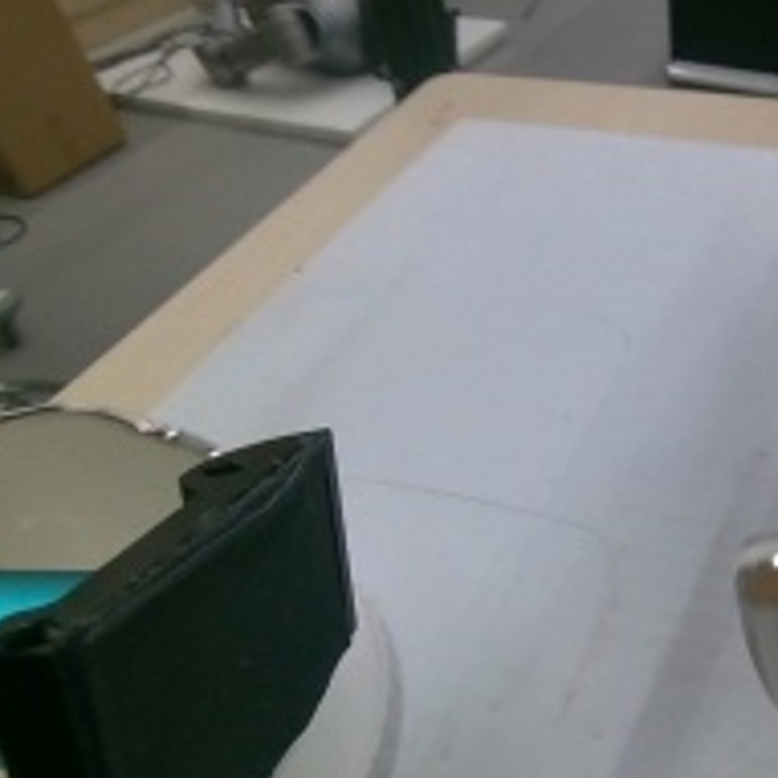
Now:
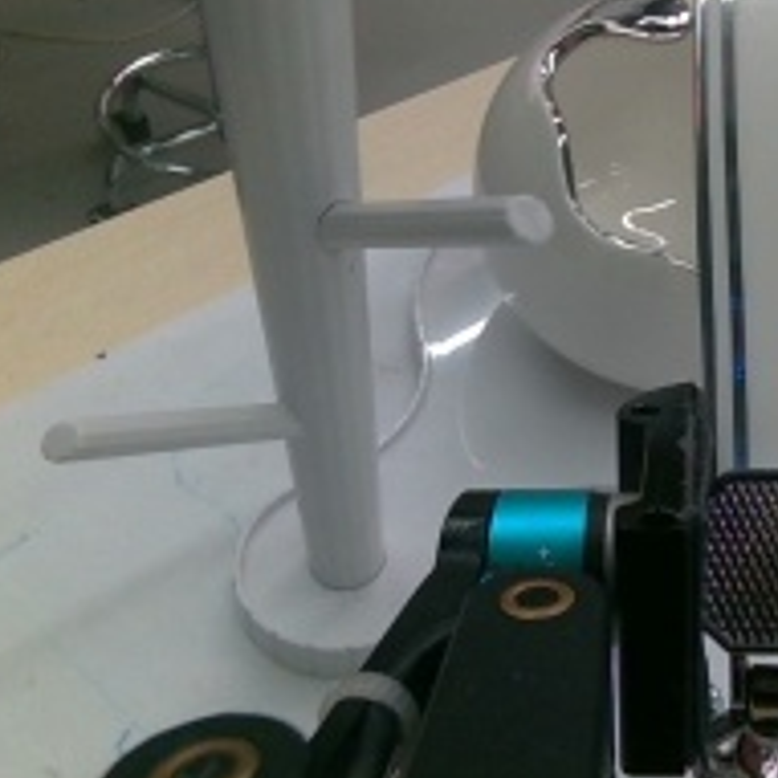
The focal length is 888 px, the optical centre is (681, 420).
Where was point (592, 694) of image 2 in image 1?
on the gripper
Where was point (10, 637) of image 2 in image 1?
out of view
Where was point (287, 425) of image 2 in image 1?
out of view
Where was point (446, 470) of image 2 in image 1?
out of view
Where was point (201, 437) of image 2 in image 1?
out of view
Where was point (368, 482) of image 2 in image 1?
out of view
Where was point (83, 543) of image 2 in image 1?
out of view
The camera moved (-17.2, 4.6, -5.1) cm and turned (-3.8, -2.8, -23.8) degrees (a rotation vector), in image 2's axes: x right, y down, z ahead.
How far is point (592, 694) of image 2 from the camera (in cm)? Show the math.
Match in image 1: it moves with the camera, so can't triangulate
Depth by eye: about 5.8 cm
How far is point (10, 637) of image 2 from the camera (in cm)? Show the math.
Match in image 1: out of view, so can't triangulate
Depth by eye: about 22.3 cm
